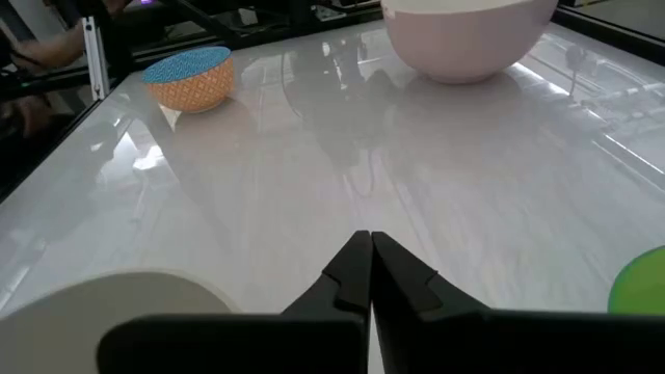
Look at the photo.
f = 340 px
How far is the grey-beige bowl at 114,296 from the end of the gripper fingers?
A. 0.291 meters
B. 0.142 meters
C. 0.596 meters
B
